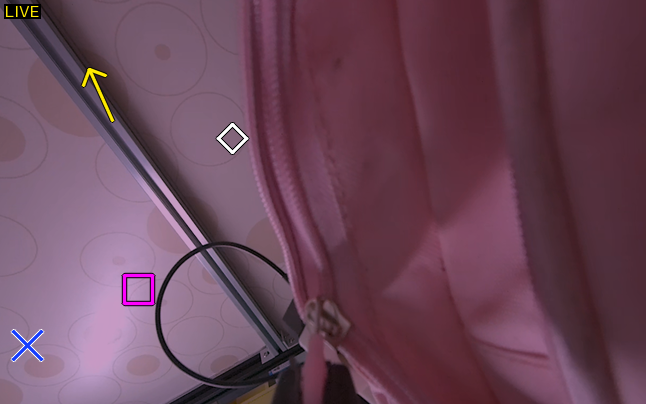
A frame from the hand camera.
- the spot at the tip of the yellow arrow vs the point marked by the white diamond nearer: the spot at the tip of the yellow arrow
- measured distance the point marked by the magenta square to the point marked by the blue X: 196 millimetres
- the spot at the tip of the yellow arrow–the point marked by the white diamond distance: 187 millimetres
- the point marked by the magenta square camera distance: 592 millimetres
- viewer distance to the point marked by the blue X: 582 millimetres
